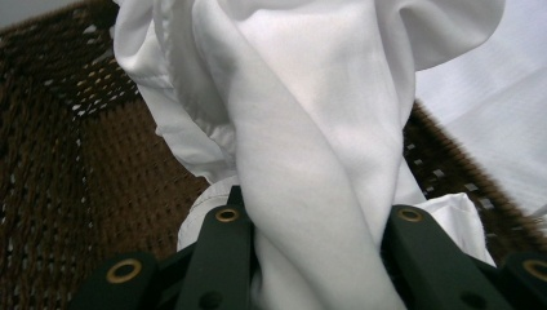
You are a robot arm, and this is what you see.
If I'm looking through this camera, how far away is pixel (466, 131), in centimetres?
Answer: 27.6
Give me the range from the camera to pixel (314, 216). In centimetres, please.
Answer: 6.5
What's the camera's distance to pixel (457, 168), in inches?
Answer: 5.8
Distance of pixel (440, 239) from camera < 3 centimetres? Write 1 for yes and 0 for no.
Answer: 0
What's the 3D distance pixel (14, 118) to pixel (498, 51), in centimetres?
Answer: 49.0
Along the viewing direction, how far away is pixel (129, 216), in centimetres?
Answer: 27.2
